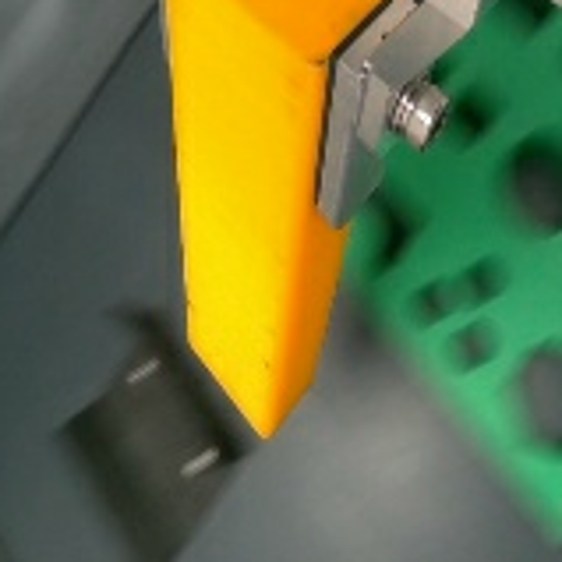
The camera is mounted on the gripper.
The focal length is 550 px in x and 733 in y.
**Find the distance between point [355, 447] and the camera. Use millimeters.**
Roughly 428 mm.

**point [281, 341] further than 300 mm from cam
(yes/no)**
No.

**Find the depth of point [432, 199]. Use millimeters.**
Estimated at 381 mm.

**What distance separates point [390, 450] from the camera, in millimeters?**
The camera is 422 mm from point [390, 450].

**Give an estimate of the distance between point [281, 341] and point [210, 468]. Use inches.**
Close to 11.2 in.

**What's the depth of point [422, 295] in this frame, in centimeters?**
About 38.5 cm.

